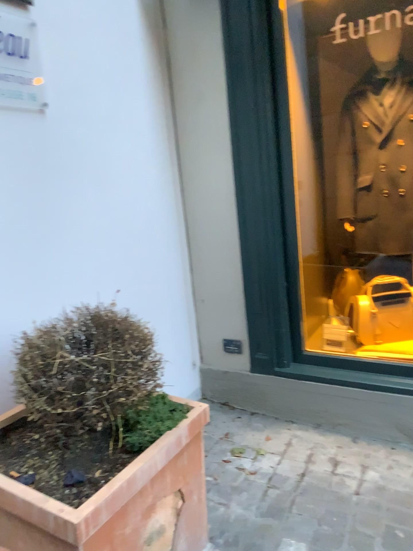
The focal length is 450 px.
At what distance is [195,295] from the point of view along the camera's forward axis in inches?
98.2

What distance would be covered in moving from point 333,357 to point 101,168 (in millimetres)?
1410

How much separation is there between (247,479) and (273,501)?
6.4 inches

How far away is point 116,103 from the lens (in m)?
1.99

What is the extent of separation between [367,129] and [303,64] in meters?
1.42

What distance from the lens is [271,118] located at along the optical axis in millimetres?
2154

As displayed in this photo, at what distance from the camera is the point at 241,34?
209cm

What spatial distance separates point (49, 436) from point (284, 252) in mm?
1383

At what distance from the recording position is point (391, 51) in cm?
310

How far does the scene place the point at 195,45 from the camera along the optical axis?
222 centimetres

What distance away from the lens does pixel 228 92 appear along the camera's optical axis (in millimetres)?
2186

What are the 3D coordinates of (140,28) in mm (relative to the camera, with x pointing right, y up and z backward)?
(-310, 1139, -2148)

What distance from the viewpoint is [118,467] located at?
46.7 inches

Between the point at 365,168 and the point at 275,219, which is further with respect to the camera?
the point at 365,168

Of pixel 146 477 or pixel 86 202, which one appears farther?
pixel 86 202

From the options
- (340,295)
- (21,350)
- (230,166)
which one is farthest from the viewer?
(340,295)

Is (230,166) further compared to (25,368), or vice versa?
(230,166)

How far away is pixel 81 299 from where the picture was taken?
183 cm

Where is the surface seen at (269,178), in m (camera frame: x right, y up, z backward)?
(0.31, 0.44, -2.21)

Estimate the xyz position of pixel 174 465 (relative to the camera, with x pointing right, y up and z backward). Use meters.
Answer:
(-0.09, -0.56, -1.30)

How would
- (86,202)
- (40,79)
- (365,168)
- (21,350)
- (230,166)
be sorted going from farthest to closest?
1. (365,168)
2. (230,166)
3. (86,202)
4. (40,79)
5. (21,350)

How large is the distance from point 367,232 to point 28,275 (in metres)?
1.76

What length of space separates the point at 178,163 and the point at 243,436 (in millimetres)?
1404
